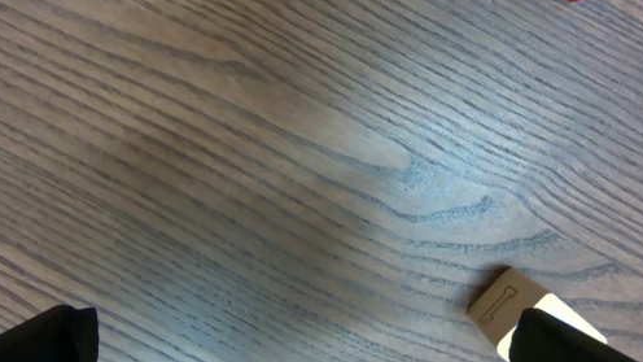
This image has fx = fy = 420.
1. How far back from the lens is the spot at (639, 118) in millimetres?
approximately 180 mm
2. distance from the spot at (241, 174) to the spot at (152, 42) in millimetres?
approximately 65 mm
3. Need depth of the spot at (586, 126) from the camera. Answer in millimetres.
approximately 179 mm
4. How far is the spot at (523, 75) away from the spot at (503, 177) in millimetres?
approximately 41 mm
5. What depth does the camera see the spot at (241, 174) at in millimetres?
approximately 175 mm
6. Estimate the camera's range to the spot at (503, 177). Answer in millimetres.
approximately 180 mm
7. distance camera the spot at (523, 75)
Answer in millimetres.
approximately 176 mm
